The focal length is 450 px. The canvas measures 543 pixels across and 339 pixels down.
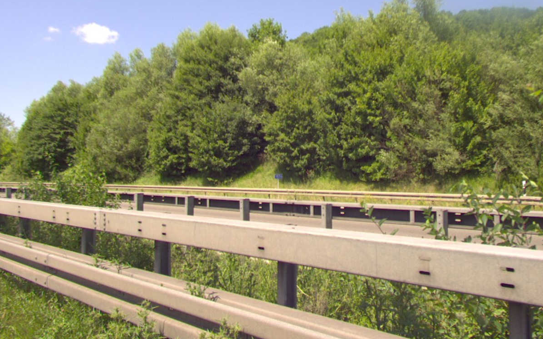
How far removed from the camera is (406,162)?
25613 millimetres

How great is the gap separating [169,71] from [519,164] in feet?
121

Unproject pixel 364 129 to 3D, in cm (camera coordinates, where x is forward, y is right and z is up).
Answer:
(2717, 563, 233)

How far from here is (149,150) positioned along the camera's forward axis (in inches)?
1770

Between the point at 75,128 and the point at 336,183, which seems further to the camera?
the point at 75,128

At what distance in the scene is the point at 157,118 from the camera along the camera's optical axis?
135ft

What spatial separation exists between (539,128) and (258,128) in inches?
919

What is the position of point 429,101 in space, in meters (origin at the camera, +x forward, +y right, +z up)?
(24.94, 8.87, 3.68)

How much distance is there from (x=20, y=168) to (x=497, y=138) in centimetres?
6478

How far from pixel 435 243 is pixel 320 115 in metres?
19.3

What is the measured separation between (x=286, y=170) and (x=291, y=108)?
5.19m

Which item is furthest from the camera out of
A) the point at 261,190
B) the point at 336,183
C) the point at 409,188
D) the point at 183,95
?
the point at 183,95

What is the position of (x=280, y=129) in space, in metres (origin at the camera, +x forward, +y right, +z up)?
(31.71, 0.65, 2.70)

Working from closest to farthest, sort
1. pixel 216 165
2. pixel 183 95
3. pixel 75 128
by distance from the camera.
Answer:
pixel 216 165, pixel 183 95, pixel 75 128

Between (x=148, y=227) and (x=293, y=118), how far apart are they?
23.6 m

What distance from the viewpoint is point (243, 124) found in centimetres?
3644

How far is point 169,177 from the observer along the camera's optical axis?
43236mm

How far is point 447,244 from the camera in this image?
9.61 metres

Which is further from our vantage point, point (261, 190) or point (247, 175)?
point (247, 175)

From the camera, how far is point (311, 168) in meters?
32.4

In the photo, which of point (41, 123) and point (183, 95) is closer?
point (183, 95)

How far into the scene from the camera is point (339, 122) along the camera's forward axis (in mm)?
28584

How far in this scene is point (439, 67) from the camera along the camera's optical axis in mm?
26045
